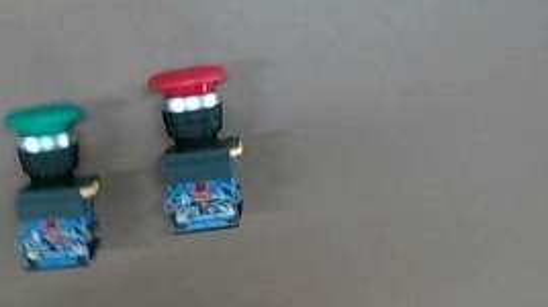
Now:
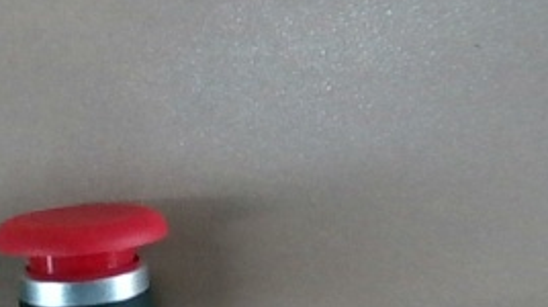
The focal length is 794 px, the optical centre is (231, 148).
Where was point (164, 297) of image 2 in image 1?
[227, 109]
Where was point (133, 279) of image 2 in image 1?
[214, 96]
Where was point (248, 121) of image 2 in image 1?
[262, 19]
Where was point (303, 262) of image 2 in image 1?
[294, 87]
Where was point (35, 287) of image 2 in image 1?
[170, 102]
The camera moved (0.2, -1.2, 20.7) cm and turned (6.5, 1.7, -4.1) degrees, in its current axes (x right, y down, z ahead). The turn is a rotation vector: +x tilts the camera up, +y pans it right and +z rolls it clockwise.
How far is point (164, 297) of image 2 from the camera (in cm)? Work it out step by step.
Same point in image 1: (227, 109)
Lens distortion: small
Without the rotation = (227, 109) rotated by (-6.5, -1.7, 4.1) degrees = (203, 198)
Disparity in y = 198 − 297 = -99 px
Pixels from centre = 198 − 148 = 50 px
Depth = (focal length × move down − pixels from centre × move ahead) ÷ disparity = (794 × (-1.2) − 50 × 20.7) ÷ (-99) = (-952.8 − 1035) ÷ (-99) = -1987.8 ÷ (-99) = 20.1 cm
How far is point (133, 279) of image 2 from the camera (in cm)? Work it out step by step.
Same point in image 1: (214, 96)
Lens distortion: small
Without the rotation = (214, 96) rotated by (-6.5, -1.7, 4.1) degrees = (191, 184)
Disparity in y = 184 − 279 = -95 px
Pixels from centre = 184 − 148 = 36 px
Depth = (focal length × move down − pixels from centre × move ahead) ÷ disparity = (794 × (-1.2) − 36 × 20.7) ÷ (-95) = (-952.8 − 745.2) ÷ (-95) = -1698 ÷ (-95) = 17.9 cm
